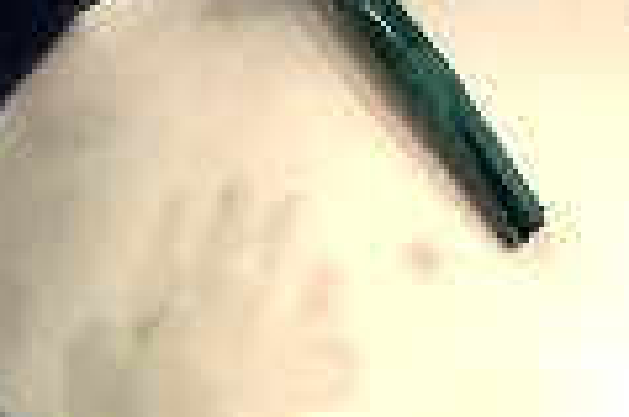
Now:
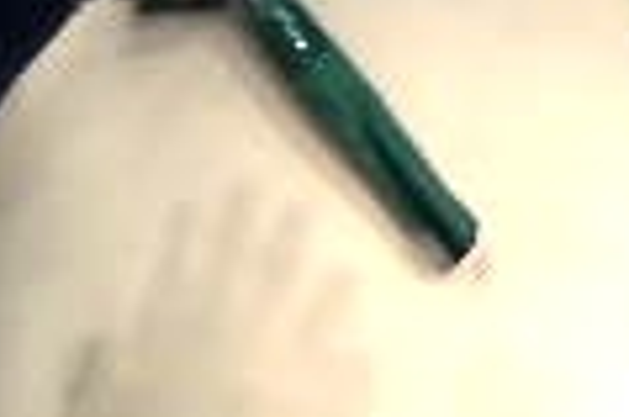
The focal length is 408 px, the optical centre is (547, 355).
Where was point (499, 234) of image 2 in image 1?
[554, 223]
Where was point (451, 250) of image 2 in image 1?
[520, 230]
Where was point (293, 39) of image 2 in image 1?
[379, 24]
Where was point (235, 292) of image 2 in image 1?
[325, 249]
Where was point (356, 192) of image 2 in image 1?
[437, 173]
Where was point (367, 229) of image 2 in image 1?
[446, 206]
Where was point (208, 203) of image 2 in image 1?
[302, 166]
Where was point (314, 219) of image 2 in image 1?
[400, 192]
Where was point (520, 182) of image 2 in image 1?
[574, 178]
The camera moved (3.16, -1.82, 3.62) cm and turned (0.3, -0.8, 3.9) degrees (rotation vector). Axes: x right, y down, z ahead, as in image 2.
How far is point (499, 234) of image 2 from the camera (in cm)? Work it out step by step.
In image 1: (554, 223)
Lens distortion: small
Without the rotation = (554, 223) rotated by (-0.3, 0.8, -3.9) degrees = (551, 225)
Disparity in x = 551 - 499 = 52 px
Pixels from centre = 551 - 547 = 4 px
Depth = (focal length × move right - pixels from centre × move ahead) / disparity = (408 × 3.16 - 4 × 3.62) / 52 = (1289.28 - 14.48) / 52 = 1274.8 / 52 = 24.5 cm
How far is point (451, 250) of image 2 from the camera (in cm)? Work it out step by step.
In image 1: (520, 230)
Lens distortion: small
Without the rotation = (520, 230) rotated by (-0.3, 0.8, -3.9) degrees = (517, 234)
Disparity in x = 517 - 451 = 66 px
Pixels from centre = 517 - 547 = -30 px
Depth = (focal length × move right - pixels from centre × move ahead) / disparity = (408 × 3.16 - (-30) × 3.62) / 66 = (1289.28 - (-108.6)) / 66 = 1397.88 / 66 = 21.2 cm
